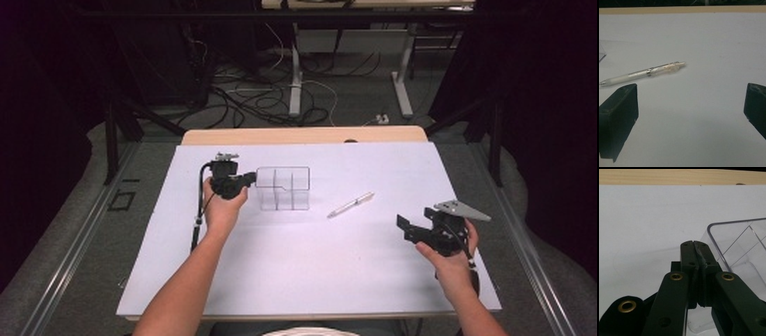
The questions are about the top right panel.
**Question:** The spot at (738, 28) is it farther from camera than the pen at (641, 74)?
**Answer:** Yes

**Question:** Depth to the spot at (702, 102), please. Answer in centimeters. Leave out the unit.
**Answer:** 20.6

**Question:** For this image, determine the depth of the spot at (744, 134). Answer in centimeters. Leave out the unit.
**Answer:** 17.2

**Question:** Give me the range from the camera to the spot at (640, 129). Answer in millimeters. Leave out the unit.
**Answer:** 191

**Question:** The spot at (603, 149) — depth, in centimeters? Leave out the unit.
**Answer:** 6.6

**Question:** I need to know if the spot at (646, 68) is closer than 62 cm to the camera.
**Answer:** Yes

